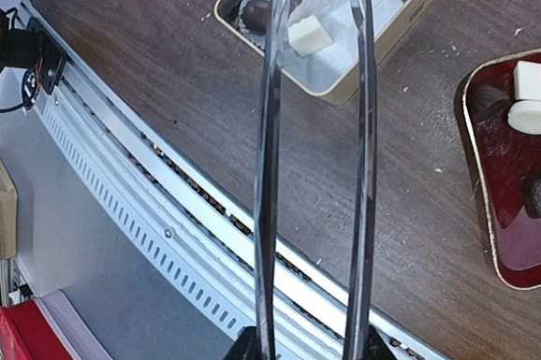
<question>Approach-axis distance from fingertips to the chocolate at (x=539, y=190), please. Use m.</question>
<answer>Approximately 0.108 meters.</answer>
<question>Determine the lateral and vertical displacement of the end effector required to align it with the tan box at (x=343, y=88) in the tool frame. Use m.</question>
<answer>Aligning the claw with the tan box at (x=343, y=88) in the tool frame takes 0.024 meters to the right and 0.054 meters up.</answer>
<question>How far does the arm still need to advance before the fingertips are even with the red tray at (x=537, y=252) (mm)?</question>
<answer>The red tray at (x=537, y=252) is 92 millimeters ahead.</answer>
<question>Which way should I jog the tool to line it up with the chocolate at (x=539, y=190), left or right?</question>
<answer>From what I can see, right.</answer>
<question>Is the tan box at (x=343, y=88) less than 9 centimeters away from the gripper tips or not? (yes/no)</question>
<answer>No</answer>
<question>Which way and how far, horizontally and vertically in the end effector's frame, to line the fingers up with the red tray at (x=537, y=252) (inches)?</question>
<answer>Move 7.1 inches to the right and 2.0 inches down.</answer>
